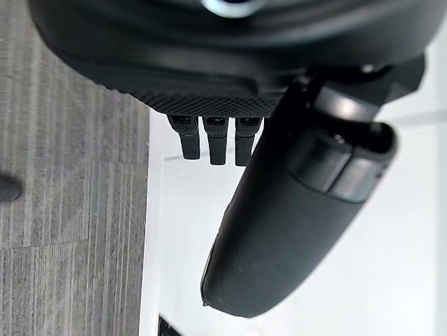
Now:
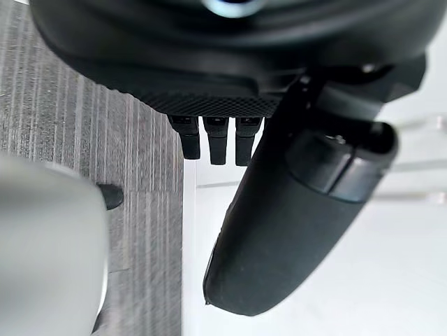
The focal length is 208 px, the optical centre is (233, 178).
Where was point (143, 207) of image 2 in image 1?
[105, 177]
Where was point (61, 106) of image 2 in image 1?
[17, 58]
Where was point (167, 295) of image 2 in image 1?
[128, 268]
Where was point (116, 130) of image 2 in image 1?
[77, 93]
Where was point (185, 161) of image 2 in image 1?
[152, 135]
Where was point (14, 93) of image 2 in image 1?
out of view
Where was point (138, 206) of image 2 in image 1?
[100, 176]
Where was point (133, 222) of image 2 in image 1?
[94, 191]
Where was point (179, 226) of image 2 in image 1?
[142, 200]
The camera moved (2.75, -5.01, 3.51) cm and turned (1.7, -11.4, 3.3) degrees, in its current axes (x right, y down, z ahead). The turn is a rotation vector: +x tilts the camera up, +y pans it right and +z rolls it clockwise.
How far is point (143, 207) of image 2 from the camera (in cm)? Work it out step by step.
In image 1: (105, 177)
Lens distortion: small
Corrected for the turn = (105, 177) rotated by (-1.7, 11.4, -3.3) degrees = (157, 189)
Parallax in y = 189 - 207 = -18 px
Pixels from centre = 189 - 178 = 11 px
Depth = (focal length * move down - pixels from centre * move ahead) / parallax = (208 * (-5.01) - 11 * 3.51) / (-18) = (-1042.08 - 38.61) / (-18) = -1080.69 / (-18) = 60.0 cm
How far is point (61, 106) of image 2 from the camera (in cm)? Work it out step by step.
In image 1: (17, 58)
Lens distortion: too large to triangulate
Estimated depth ≈ 51.3 cm
